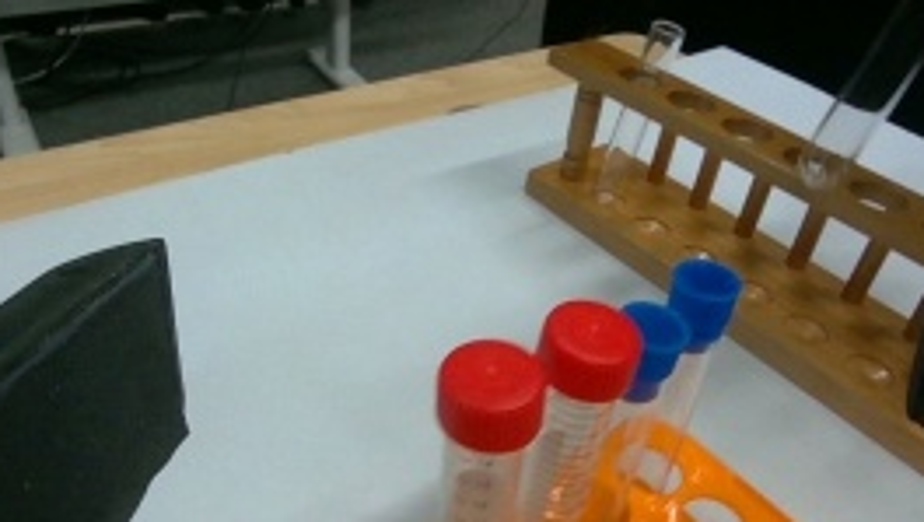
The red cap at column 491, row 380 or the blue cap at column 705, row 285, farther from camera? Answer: The blue cap is the more distant one.
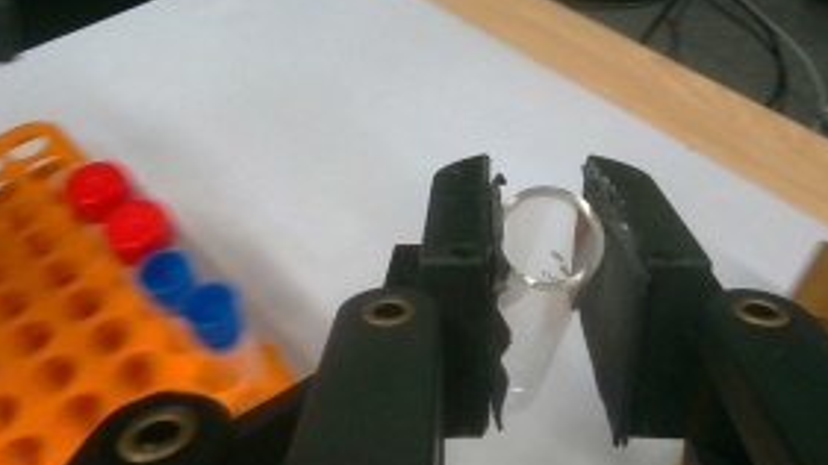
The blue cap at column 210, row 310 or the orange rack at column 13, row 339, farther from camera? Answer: The orange rack is the more distant one.
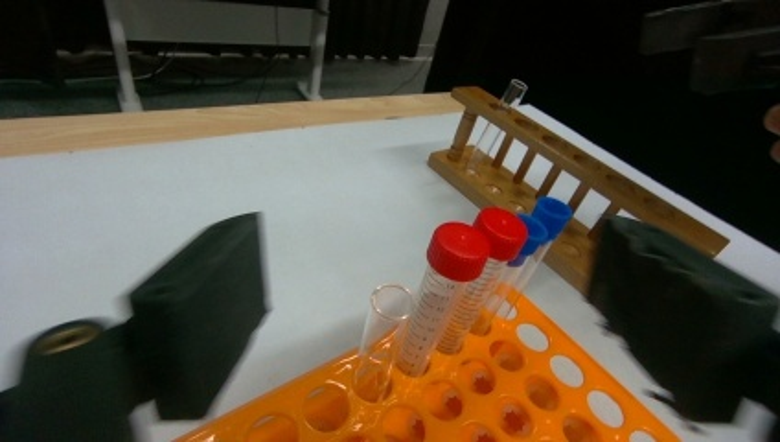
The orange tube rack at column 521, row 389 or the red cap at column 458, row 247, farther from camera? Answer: The orange tube rack is the more distant one.
